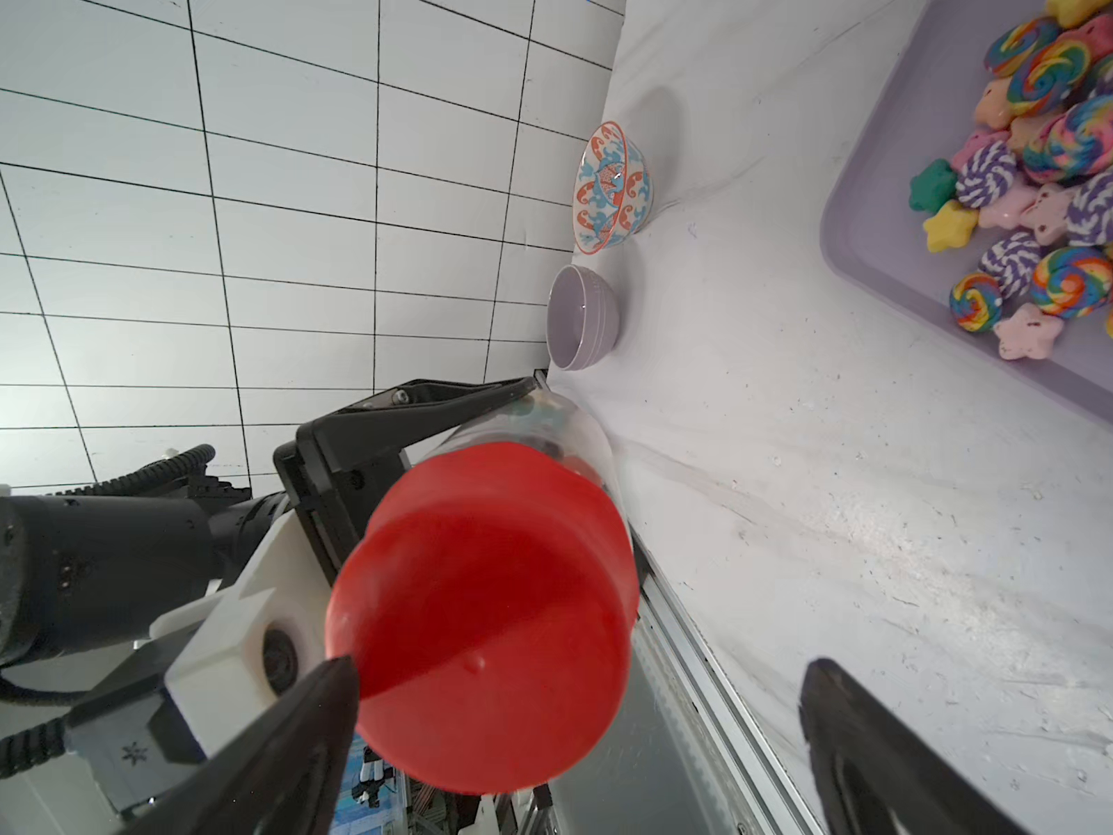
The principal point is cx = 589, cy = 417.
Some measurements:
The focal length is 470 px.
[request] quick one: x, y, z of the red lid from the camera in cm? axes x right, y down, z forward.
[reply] (-1.8, 3.4, 8.9)
